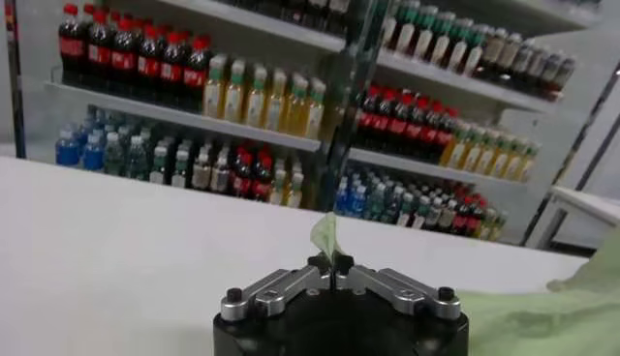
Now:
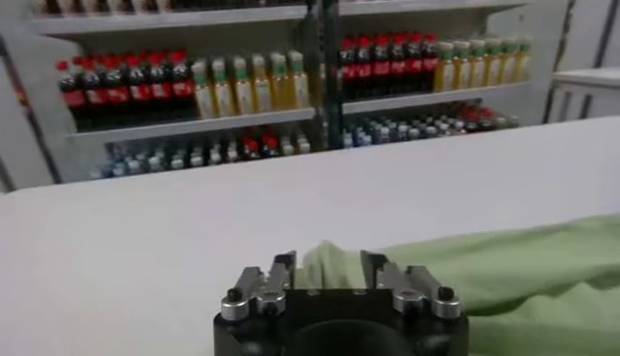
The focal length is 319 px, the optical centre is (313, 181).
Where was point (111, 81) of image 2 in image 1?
[119, 44]
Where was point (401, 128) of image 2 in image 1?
[397, 189]
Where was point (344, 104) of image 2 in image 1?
[351, 149]
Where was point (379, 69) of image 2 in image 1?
[395, 126]
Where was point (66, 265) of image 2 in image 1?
out of view
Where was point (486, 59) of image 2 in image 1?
[495, 151]
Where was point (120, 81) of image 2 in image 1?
[129, 47]
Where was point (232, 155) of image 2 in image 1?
[221, 162]
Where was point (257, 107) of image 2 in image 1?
[263, 122]
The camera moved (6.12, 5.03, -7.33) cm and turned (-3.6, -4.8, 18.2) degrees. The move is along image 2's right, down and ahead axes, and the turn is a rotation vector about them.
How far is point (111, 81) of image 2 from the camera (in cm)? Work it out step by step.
In image 1: (119, 44)
Lens distortion: small
Without the rotation = (119, 44) rotated by (3.6, 4.8, -18.2) degrees = (115, 90)
Shift in y = 90 - 81 = 9 px, too small to triangulate
Depth ≈ 108.0 cm
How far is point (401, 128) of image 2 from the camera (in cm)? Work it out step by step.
In image 1: (397, 189)
Lens distortion: small
Without the rotation = (397, 189) rotated by (3.6, 4.8, -18.2) degrees = (421, 138)
Shift in x = 421 - 401 = 20 px
Pixels from centre = 421 - 313 = 108 px
Depth = (focal length · move right - pixels from centre · move ahead) / shift = (319 · 6.12 - 108 · (-7.33)) / 20 = (1952.28 - (-791.64)) / 20 = 2743.92 / 20 = 137.2 cm
